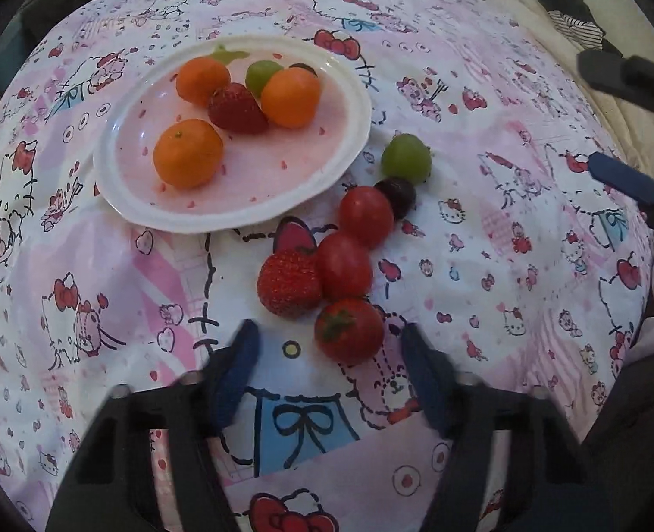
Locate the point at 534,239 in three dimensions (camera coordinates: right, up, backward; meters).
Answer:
(0.148, 0.018, -0.146)

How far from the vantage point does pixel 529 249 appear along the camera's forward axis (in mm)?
145

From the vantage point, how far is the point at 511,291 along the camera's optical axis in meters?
0.135

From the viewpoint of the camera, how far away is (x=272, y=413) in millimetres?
103

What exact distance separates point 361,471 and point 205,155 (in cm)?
18.5

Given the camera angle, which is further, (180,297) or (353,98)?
(353,98)

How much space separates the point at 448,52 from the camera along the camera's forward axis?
20.1 centimetres

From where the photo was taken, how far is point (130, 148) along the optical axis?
0.140 m

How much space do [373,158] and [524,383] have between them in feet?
0.578

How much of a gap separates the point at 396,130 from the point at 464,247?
0.092m

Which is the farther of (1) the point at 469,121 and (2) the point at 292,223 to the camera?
(1) the point at 469,121

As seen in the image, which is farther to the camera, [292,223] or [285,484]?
[292,223]

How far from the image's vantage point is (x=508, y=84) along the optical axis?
7.98 inches

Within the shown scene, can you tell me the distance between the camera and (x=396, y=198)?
0.142 meters

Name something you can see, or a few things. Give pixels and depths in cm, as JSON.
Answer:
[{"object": "plate", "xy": [125, 196], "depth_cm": 11.8}]

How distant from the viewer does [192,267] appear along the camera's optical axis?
133 mm

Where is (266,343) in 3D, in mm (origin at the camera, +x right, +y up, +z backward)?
(-28, -36, -119)

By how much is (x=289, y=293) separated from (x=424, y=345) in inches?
2.34
